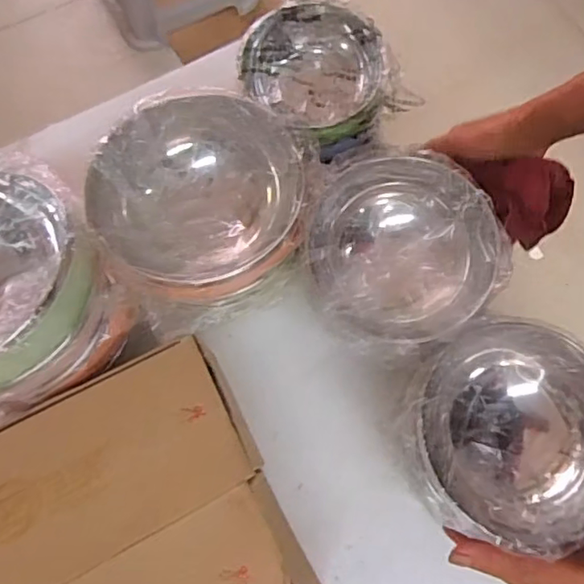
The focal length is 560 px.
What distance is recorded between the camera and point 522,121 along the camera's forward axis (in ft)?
1.52

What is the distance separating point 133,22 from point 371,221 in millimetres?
995

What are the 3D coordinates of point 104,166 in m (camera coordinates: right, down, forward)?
(-0.144, -0.097, 0.434)

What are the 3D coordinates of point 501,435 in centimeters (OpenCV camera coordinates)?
(17.2, 11.7, 45.7)

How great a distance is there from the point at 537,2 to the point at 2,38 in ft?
4.09

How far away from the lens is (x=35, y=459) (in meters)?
0.43

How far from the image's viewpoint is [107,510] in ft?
1.39

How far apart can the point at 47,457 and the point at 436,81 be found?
1203 millimetres

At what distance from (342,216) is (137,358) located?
200mm

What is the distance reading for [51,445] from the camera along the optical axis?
1.431 ft

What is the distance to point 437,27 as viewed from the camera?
4.353ft

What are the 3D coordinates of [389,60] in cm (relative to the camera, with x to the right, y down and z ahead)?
(8.3, -19.8, 46.1)

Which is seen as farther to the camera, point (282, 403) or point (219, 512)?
point (282, 403)

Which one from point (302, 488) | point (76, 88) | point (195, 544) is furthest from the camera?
point (76, 88)

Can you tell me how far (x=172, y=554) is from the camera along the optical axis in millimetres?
419

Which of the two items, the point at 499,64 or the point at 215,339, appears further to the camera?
the point at 499,64

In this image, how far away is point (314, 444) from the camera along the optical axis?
0.56 meters

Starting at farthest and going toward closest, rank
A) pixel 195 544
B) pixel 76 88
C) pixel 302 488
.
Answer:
pixel 76 88 > pixel 302 488 > pixel 195 544

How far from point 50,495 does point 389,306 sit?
28.8cm

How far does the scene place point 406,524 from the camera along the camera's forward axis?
1.763ft

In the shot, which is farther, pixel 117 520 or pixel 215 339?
pixel 215 339

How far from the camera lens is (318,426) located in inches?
22.07

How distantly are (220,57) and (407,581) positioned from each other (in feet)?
2.02
